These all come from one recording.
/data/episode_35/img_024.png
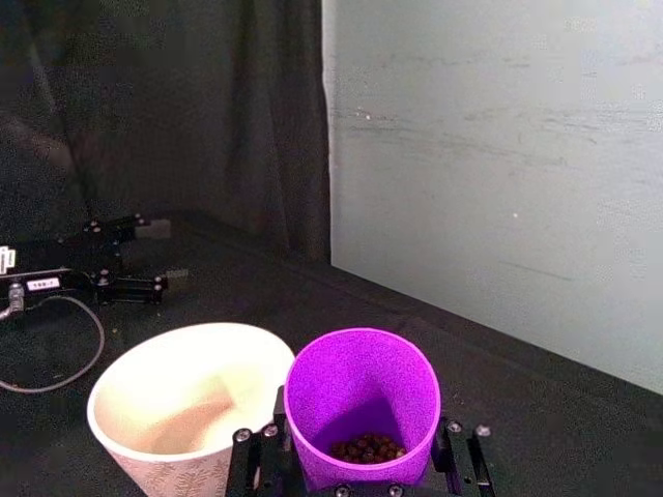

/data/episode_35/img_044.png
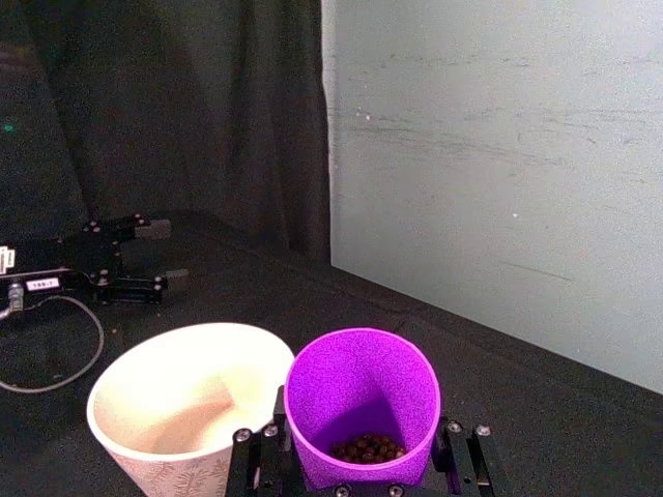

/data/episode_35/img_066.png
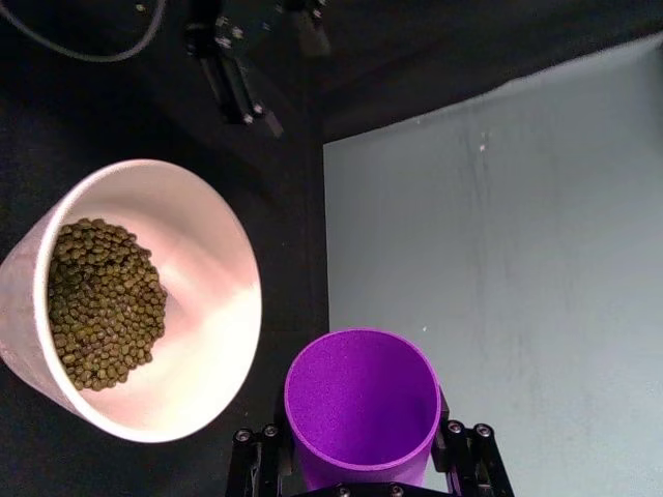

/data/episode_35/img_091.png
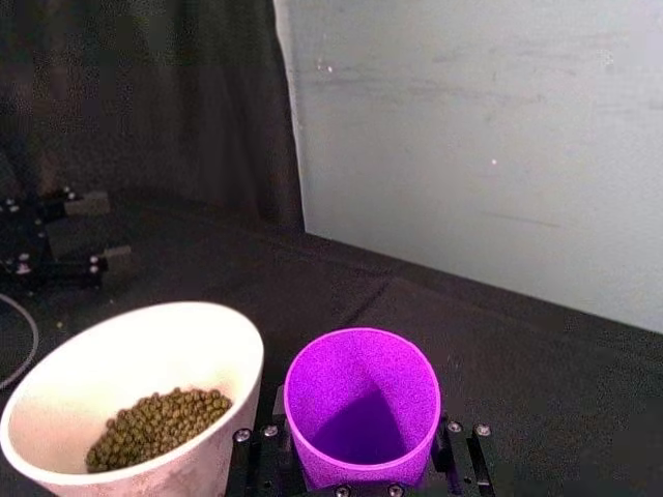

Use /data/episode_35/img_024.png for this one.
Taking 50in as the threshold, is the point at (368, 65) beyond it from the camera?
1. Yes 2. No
2.
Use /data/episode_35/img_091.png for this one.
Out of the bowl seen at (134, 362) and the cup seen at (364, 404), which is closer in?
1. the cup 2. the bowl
1.
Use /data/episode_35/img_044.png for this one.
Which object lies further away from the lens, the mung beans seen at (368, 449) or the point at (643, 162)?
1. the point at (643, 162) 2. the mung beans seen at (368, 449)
1.
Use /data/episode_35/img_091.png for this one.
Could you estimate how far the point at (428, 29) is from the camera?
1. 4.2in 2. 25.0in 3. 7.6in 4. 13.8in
2.
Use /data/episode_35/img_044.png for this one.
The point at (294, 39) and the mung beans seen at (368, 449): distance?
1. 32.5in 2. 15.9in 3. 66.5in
1.
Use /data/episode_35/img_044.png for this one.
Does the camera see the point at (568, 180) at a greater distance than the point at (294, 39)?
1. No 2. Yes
1.
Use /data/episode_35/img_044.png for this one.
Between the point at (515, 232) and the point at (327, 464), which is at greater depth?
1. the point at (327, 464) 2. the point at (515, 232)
2.
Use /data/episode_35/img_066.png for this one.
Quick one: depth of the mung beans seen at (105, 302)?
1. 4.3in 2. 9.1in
2.
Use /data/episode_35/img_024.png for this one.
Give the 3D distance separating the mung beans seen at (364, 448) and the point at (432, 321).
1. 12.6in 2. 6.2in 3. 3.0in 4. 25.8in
1.
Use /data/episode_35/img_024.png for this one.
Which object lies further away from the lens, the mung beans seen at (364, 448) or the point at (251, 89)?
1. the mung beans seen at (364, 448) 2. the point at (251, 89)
2.
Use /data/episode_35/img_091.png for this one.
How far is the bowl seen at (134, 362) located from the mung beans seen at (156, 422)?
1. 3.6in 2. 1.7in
2.
